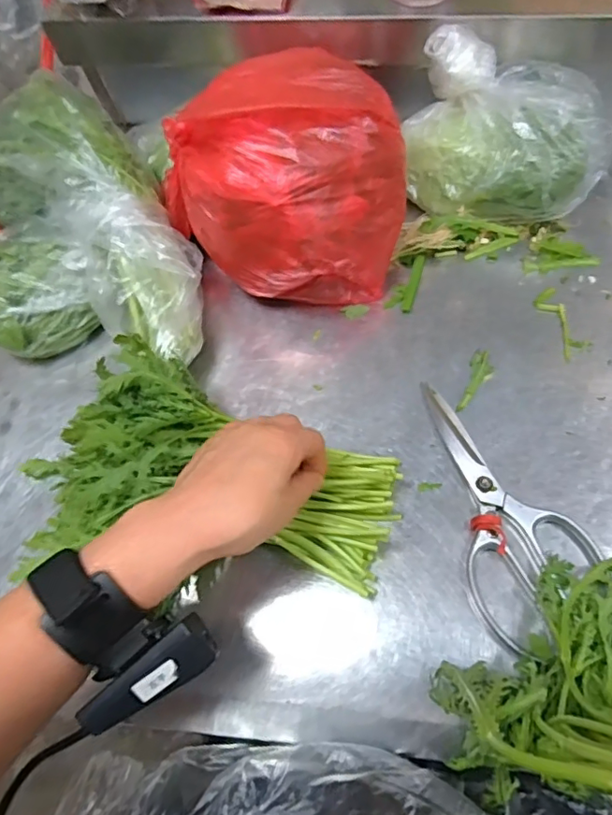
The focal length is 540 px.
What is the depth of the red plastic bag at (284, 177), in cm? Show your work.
Opposite edges: (297, 47), (297, 302)
Real span ≈ 22.5 cm
Apparent span = 302 - 47 = 255 px
Distance = focal length * real span / apparent span = 540 * 22.5 / 255 = 47.6 cm
